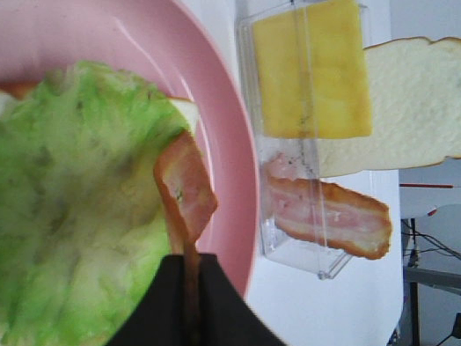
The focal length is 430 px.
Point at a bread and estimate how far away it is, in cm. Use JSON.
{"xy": [418, 75], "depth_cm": 34.0}
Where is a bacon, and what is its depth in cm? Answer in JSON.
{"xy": [355, 225], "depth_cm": 27.1}
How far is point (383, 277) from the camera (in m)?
0.589
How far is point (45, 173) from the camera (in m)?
0.149
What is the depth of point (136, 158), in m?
0.179
